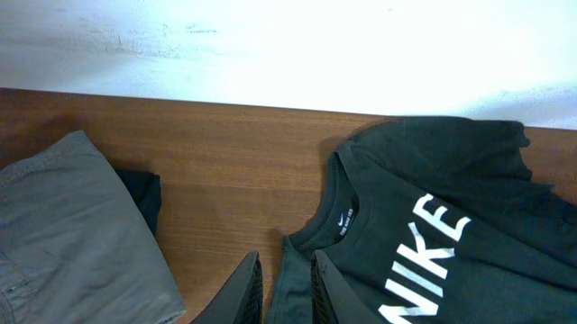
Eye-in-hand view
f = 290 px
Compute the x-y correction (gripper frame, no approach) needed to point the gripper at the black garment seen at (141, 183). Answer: 8.2 in to the left and 5.3 in down
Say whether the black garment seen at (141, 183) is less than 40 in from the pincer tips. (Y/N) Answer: Y
